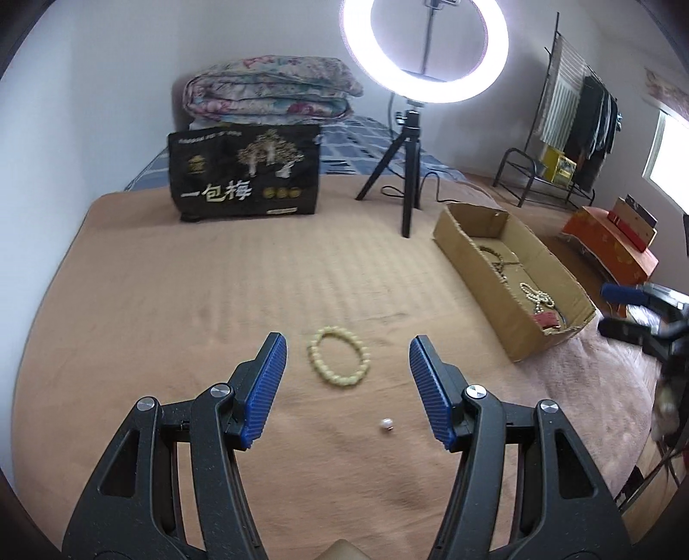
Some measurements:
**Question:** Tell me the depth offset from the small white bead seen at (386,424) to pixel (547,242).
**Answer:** 107.5 centimeters

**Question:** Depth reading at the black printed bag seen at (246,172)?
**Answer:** 35.5 centimeters

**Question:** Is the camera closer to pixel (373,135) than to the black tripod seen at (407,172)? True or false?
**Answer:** False

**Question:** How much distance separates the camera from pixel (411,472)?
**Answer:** 16.4 centimeters

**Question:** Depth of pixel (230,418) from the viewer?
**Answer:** 6.8 centimeters

